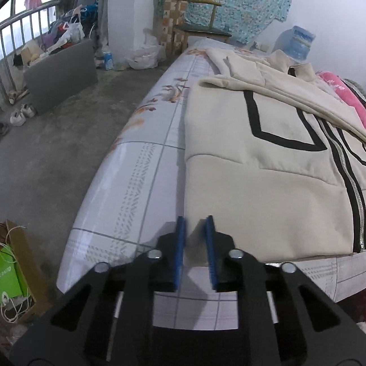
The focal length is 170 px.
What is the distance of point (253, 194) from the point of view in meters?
0.14

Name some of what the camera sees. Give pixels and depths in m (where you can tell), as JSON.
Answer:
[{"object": "bed", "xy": [149, 158], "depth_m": 0.161}, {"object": "cream jacket", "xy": [264, 169], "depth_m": 0.160}, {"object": "water bottle", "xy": [298, 42]}, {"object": "green bag", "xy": [5, 276]}]

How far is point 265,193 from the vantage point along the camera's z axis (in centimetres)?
14.2

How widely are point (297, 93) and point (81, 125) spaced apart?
3.395ft

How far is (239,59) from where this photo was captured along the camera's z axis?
1.003 ft

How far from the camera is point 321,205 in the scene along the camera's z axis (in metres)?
0.14

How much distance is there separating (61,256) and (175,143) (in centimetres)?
67.2

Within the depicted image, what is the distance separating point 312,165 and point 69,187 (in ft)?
2.73

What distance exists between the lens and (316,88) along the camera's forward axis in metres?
0.30

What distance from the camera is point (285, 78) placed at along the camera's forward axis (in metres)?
0.28

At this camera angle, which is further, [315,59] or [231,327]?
[315,59]

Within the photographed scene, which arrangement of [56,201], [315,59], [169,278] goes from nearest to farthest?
[169,278] < [56,201] < [315,59]

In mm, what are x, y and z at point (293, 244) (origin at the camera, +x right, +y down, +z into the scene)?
(92, 53, 118)

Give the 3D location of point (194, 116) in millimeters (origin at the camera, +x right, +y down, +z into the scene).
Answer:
(13, -76, 189)

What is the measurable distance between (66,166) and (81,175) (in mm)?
117

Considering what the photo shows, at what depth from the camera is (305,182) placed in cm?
15.2

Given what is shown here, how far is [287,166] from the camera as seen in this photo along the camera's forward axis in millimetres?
165

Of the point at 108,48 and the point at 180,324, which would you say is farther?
the point at 108,48
